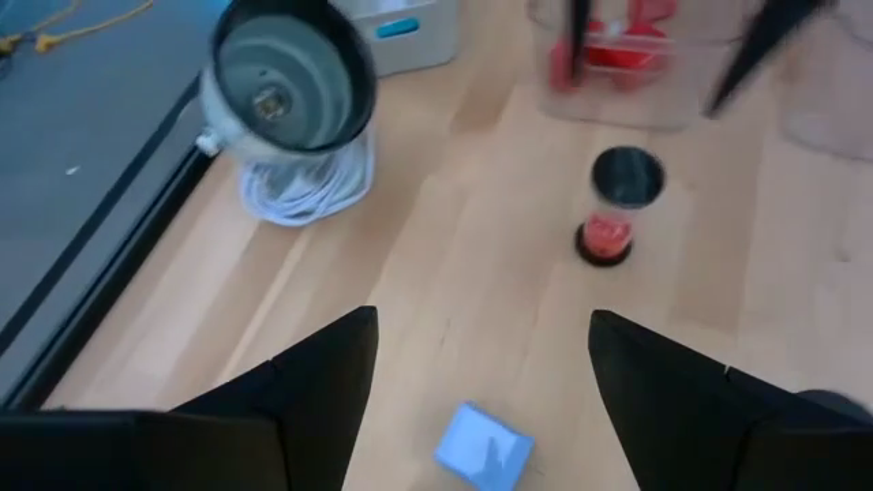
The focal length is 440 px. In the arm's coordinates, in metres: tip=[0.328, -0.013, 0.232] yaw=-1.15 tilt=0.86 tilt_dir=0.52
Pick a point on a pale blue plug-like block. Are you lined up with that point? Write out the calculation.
Pale blue plug-like block: at (483, 446)
Spot straight below the gripper: (494, 433)
Gap right in the picture ≈ -0.008 m
Gap up in the picture ≈ -0.008 m
Picture right, in the arm's axes = (cos(yaw), sin(yaw)) = (cos(-1.15), sin(-1.15)) = (0.408, -0.913)
Picture up, in the arm's axes = (-sin(yaw), cos(yaw)) = (0.913, 0.408)
Move = gap right * picture right + gap up * picture up = -0.008 * (0.408, -0.913) + (-0.008) * (0.913, 0.408) = (-0.011, 0.004) m
Goal = tip + move = (0.328, -0.013) + (-0.011, 0.004) = (0.317, -0.009) m
Length of the move = sqrt((-0.011)^2 + 0.004^2) = 0.012 m
Lined up (within 0.02 m)? 0.012 < 0.02, so yes
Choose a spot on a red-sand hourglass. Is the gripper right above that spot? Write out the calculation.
Red-sand hourglass: at (621, 205)
Spot straight below the gripper: (494, 433)
Gap right in the picture ≈ 0.087 m
Gap up in the picture ≈ 0.122 m
Picture right, in the arm's axes = (cos(yaw), sin(yaw)) = (cos(-1.15), sin(-1.15)) = (0.408, -0.913)
Picture up, in the arm's axes = (-sin(yaw), cos(yaw)) = (0.913, 0.408)
Move = gap right * picture right + gap up * picture up = 0.087 * (0.408, -0.913) + 0.122 * (0.913, 0.408) = (0.147, -0.030) m
Goal = tip + move = (0.328, -0.013) + (0.147, -0.030) = (0.475, -0.043) m
Length of the move = sqrt(0.147^2 + (-0.030)^2) = 0.150 m
Lined up (within 0.02 m)? 0.150 >= 0.02, so no
